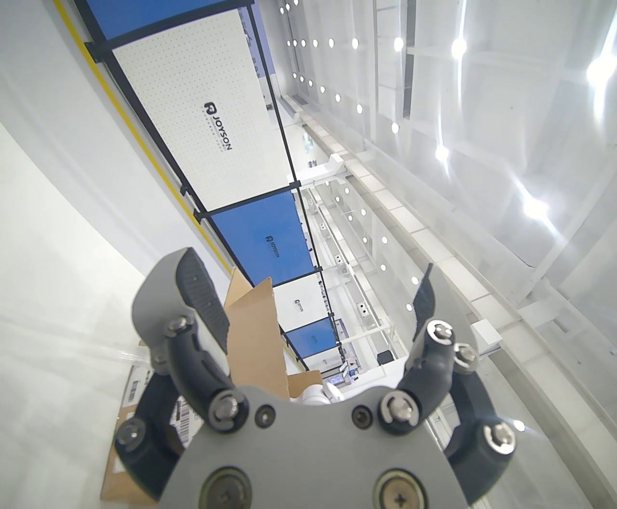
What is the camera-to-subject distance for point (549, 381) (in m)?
5.59

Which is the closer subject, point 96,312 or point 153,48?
point 96,312

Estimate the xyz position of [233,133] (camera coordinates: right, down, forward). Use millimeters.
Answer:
(-736, -1107, 2060)

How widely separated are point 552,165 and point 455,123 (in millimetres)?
3167

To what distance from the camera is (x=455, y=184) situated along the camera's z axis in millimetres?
8060

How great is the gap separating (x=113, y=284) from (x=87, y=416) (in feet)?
0.67

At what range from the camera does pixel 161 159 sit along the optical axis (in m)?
2.07

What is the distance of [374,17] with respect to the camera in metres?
8.20

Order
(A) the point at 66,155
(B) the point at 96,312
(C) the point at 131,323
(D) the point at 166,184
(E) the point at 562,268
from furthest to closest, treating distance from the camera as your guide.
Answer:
1. (E) the point at 562,268
2. (D) the point at 166,184
3. (A) the point at 66,155
4. (C) the point at 131,323
5. (B) the point at 96,312

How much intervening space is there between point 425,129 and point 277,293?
847.5 centimetres

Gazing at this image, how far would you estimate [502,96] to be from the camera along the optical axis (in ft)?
18.83

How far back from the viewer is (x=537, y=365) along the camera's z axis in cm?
597.9

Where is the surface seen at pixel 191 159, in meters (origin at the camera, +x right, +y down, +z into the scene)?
(-1.154, -0.898, 2.119)

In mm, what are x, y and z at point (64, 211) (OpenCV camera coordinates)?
(-391, -68, 335)

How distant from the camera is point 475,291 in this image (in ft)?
24.88

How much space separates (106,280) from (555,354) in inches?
372.66

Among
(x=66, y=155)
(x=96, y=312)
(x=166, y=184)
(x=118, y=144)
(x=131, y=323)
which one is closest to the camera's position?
(x=96, y=312)

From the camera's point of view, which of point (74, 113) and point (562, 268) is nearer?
point (74, 113)

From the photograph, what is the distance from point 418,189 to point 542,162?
13.681ft

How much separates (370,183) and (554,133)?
652.5 centimetres

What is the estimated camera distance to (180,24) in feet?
4.83

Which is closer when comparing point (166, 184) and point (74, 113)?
point (74, 113)

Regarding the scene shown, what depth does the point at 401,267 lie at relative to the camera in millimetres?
10208
